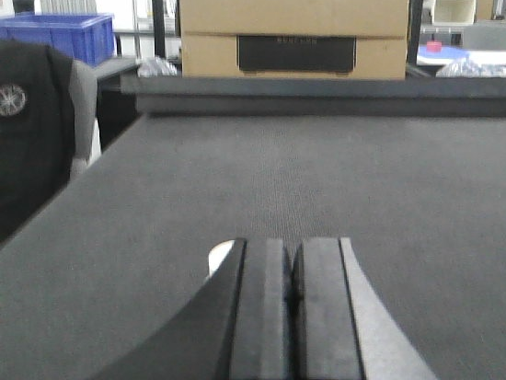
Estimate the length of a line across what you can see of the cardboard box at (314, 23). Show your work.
Physical size ≈ 44.7 cm
Edge pixels: (181, 21), (407, 25)
Apparent size = √((407 - 181)² + (25 - 21)²) = 226 px
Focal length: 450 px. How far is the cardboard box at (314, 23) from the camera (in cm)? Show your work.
Depth = focal length × physical size / apparent size = 450 × 44.7 / 226 = 89.0 cm
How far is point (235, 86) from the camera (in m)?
0.90
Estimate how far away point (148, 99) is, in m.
0.90
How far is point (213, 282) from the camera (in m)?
0.09
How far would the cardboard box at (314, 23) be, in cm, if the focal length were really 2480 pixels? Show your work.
Depth = focal length × physical size / apparent size = 2480 × 44.7 / 226 = 490.5 cm
